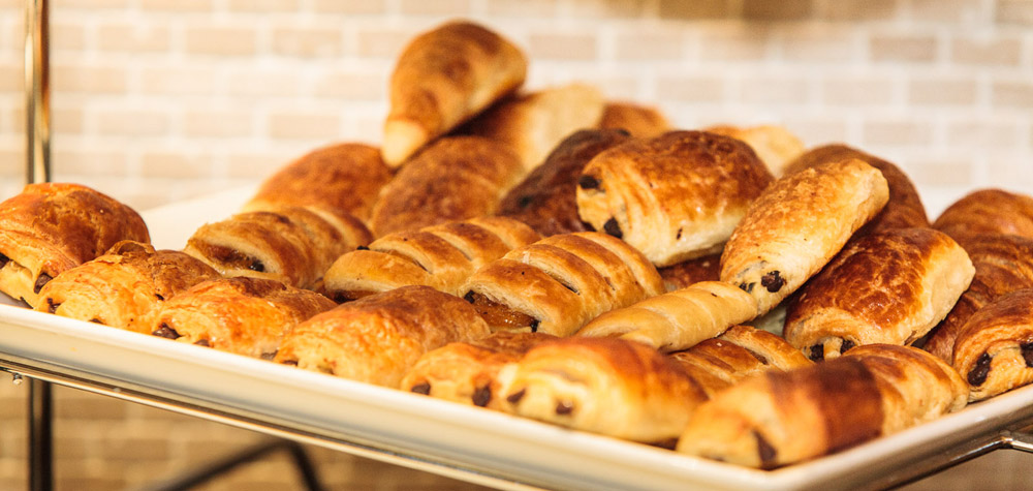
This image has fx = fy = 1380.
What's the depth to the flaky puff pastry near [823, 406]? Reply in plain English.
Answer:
The flaky puff pastry near [823, 406] lies at roughly 45.3 cm from the camera.
